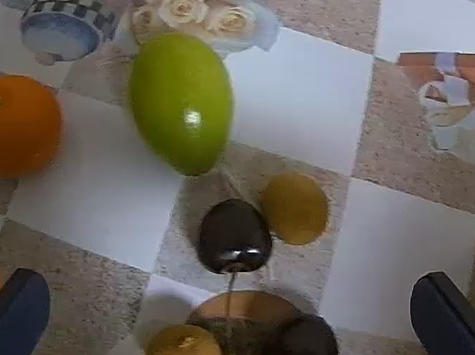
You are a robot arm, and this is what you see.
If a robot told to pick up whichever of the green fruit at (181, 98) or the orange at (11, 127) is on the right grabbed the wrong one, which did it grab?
the orange
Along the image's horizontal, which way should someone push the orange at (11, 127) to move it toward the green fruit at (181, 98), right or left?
right
